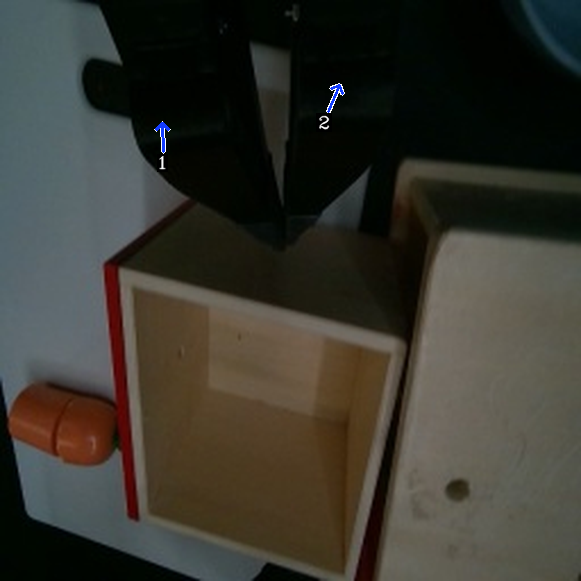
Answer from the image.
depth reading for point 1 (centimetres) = 7
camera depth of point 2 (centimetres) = 7
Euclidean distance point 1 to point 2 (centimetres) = 4
